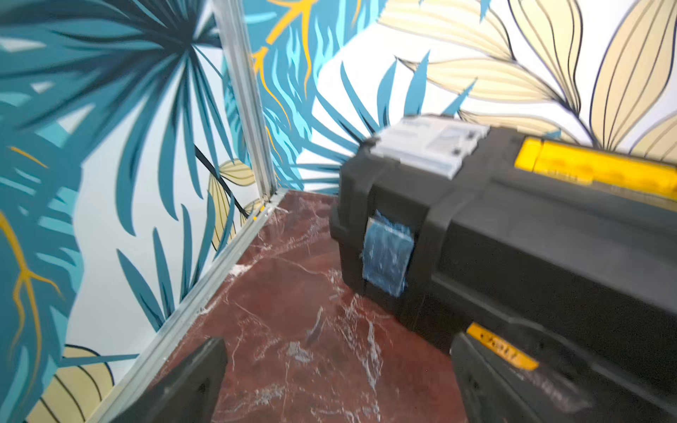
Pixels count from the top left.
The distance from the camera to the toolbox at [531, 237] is 15 cm.
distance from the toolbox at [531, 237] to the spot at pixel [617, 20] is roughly 35 cm
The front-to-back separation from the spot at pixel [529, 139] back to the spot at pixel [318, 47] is 13 cm.
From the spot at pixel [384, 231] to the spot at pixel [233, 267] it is 26 cm.
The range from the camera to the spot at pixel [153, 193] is 30 cm.
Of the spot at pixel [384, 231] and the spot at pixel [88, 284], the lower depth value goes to the spot at pixel [384, 231].
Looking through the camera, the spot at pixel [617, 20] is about 29 cm away.
